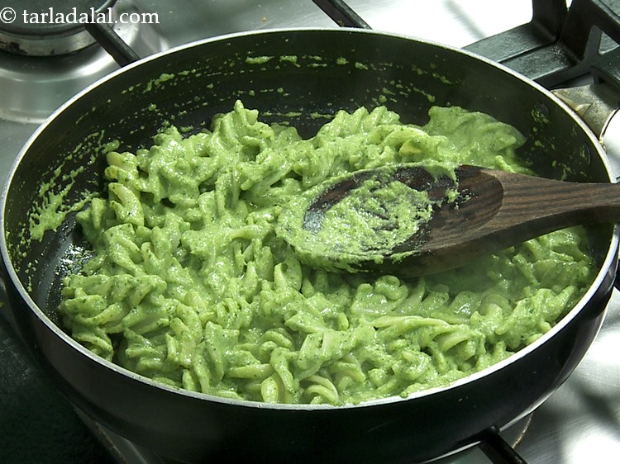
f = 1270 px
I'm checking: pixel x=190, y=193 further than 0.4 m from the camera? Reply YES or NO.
YES

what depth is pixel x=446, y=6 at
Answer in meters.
Pixel x=446, y=6 sits 0.671 m from the camera.

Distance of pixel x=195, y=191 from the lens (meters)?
Seen from the camera, pixel x=195, y=191 lies at a depth of 0.549 m.

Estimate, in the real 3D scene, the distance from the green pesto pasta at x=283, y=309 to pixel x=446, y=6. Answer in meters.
Measured point to point, the green pesto pasta at x=283, y=309 and pixel x=446, y=6 are 0.246 m apart.

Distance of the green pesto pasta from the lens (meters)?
The green pesto pasta lies at roughly 0.494 m from the camera.

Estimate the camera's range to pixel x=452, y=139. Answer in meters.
The distance between the lens and pixel x=452, y=139 is 0.570 m.

